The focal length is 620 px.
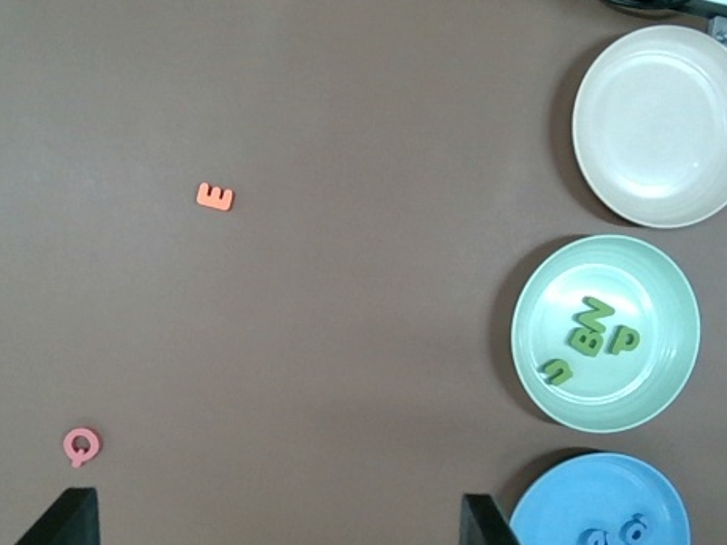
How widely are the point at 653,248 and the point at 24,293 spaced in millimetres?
614

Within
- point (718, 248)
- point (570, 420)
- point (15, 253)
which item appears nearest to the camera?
point (15, 253)

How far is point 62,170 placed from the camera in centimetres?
56.2

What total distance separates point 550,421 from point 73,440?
1.560ft

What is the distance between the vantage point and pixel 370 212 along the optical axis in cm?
61.0

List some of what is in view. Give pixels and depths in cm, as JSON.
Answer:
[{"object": "empty beige-pink plate", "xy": [664, 124], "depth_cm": 65.1}, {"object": "blue plate", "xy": [651, 494], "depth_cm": 65.3}, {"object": "green plate", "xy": [656, 380], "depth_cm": 64.8}]

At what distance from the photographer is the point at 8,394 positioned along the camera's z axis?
55.7cm

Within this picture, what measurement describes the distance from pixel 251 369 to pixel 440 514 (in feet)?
0.80

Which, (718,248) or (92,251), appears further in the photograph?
(718,248)

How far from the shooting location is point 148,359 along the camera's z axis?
1.896 feet

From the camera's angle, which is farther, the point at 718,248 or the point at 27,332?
the point at 718,248

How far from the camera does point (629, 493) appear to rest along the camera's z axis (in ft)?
2.14

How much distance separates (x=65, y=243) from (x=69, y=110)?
12.5cm

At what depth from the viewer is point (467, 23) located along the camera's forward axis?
62.1cm

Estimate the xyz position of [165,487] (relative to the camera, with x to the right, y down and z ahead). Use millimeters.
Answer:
(-194, 210, 583)

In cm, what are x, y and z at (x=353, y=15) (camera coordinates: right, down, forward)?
(-1.1, -24.9, 60.2)

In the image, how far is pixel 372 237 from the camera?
0.61 meters

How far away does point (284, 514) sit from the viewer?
1.977 feet
